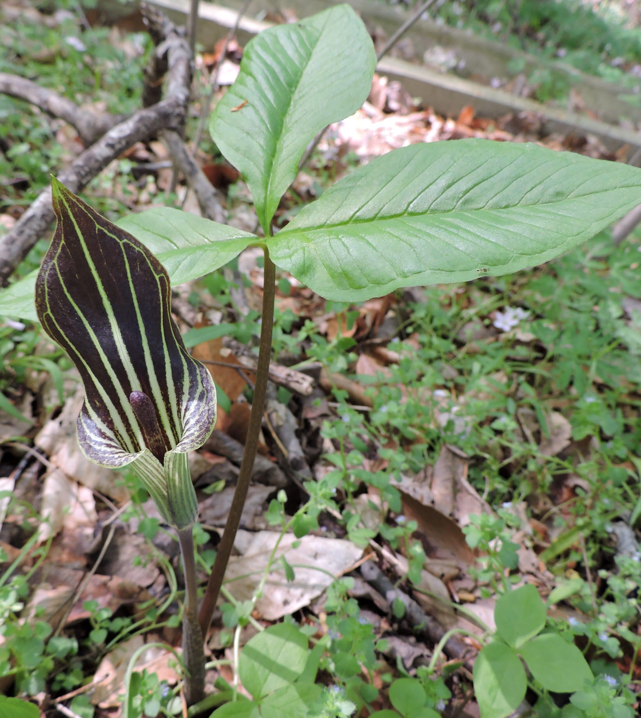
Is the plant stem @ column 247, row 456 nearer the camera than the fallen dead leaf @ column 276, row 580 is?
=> Yes.
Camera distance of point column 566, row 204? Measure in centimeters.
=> 17.1 centimeters.
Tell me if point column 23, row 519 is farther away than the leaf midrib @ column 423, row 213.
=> Yes.
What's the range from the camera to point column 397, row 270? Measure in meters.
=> 0.164 meters.
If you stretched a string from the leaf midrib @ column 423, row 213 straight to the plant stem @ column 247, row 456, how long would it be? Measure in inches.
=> 3.7 inches.
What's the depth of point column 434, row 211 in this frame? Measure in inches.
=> 7.0 inches.
